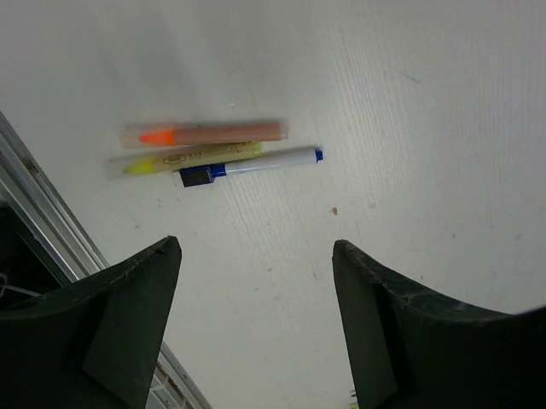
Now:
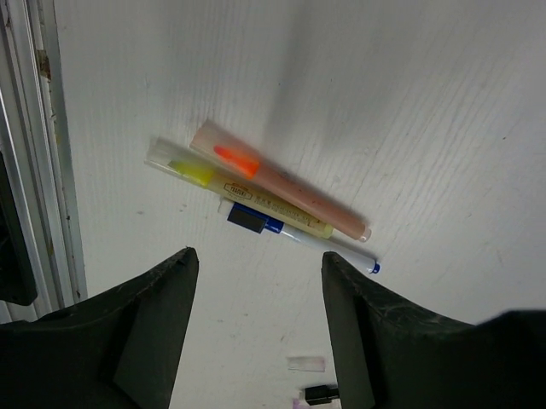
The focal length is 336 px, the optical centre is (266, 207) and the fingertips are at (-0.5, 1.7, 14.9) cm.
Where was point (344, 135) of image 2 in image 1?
[211, 68]
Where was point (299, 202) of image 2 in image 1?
[219, 138]
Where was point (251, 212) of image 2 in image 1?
[194, 169]
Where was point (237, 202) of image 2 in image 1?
[180, 168]
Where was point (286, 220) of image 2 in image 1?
[221, 159]
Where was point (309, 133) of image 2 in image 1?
[189, 82]
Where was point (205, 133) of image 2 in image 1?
[128, 133]
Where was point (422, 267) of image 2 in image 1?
[359, 129]
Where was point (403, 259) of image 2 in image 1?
[338, 132]
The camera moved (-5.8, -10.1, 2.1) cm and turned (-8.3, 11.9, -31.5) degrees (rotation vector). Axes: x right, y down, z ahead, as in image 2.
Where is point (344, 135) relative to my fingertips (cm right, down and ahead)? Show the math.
In image 1: (211, 68)
Lens distortion: small
Without the rotation = (211, 68) rotated by (8.3, -11.9, 31.5) degrees = (239, -26)
Disparity in y = -26 − 135 = -161 px
Pixels from centre = -26 − 207 = -233 px
Depth = (focal length × move down − pixels from centre × move ahead) / disparity = (336 × (-10.1) − (-233) × 2.1) / (-161) = (-3393.6 − (-489.3)) / (-161) = -2904.3 / (-161) = 18.0 cm
Right of the camera = (x − centre x) × depth / focal length = (344 − 266) × 18.0 / 336 = 4.2 cm
Down from the camera = (y − centre y) × depth / focal length = (135 − 207) × 18.0 / 336 = -3.9 cm
From the fingertips = (right, down, depth) − fingertips = (4.2, -3.9, 18.0) − (-0.5, 1.7, 14.9) = (4.7, -5.6, 3.1) cm
If I closed now, would that point be between the fingertips? no
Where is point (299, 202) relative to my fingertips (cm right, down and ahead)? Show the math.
In image 1: (219, 138)
Lens distortion: small
Without the rotation = (219, 138) rotated by (8.3, -11.9, 31.5) degrees = (206, 48)
Disparity in y = 48 − 202 = -154 px
Pixels from centre = 48 − 207 = -159 px
Depth = (focal length × move down − pixels from centre × move ahead) / disparity = (336 × (-10.1) − (-159) × 2.1) / (-154) = (-3393.6 − (-333.9)) / (-154) = -3059.7 / (-154) = 19.9 cm
Right of the camera = (x − centre x) × depth / focal length = (299 − 266) × 19.9 / 336 = 2.0 cm
Down from the camera = (y − centre y) × depth / focal length = (202 − 207) × 19.9 / 336 = -0.3 cm
From the fingertips = (right, down, depth) − fingertips = (2.0, -0.3, 19.9) − (-0.5, 1.7, 14.9) = (2.5, -2.0, 5.0) cm
If I closed now, would that point be between the fingertips? no
